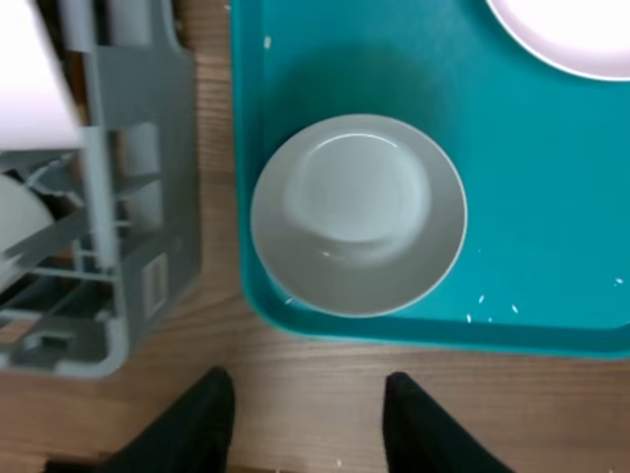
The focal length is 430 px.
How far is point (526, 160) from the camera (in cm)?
26.4
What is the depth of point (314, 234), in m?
0.29
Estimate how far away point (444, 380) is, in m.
0.34
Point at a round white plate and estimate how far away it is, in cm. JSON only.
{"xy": [358, 218], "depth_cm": 28.1}
